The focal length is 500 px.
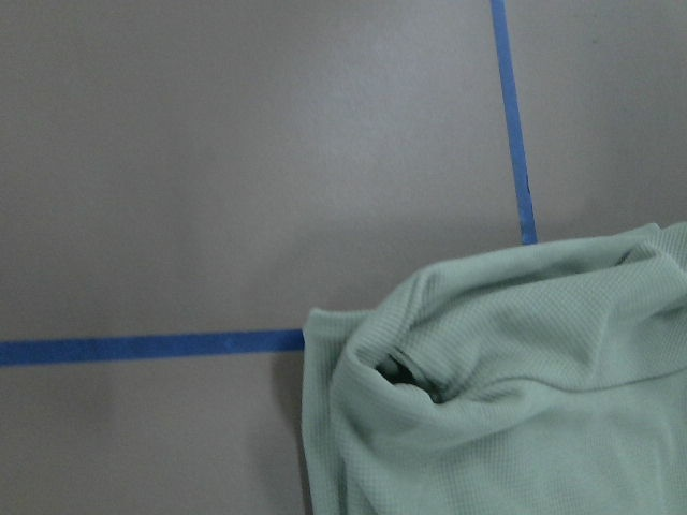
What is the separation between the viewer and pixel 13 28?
21.5 cm

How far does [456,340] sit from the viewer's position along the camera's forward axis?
8.79 inches

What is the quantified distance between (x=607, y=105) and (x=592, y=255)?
113 millimetres

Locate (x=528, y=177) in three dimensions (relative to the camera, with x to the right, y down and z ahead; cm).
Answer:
(10.5, -4.7, 28.4)

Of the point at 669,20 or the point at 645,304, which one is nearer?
the point at 645,304

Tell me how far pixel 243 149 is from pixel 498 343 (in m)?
0.150

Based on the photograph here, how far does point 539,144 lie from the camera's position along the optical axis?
0.960 ft

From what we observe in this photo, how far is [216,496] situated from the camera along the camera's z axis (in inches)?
8.04

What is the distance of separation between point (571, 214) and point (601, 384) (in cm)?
9.6

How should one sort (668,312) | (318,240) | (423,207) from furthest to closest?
(668,312) > (423,207) > (318,240)

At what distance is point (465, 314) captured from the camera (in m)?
0.226

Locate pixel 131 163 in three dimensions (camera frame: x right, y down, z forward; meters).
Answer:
(-0.094, -0.043, 0.220)

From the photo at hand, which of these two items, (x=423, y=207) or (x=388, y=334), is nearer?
(x=388, y=334)

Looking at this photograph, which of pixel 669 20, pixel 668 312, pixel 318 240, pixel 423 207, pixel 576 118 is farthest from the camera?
pixel 669 20

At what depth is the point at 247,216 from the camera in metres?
0.231

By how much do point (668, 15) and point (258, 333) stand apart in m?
0.362

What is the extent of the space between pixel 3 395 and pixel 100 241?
2.69 inches

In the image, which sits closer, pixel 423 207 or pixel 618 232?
pixel 423 207

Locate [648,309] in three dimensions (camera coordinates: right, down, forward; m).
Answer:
(0.164, 0.026, 0.268)

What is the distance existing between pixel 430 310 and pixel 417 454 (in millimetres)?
63

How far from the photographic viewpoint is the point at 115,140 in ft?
0.721

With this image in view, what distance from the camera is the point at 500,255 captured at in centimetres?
24.5

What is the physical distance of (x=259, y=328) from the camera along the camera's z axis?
0.223m
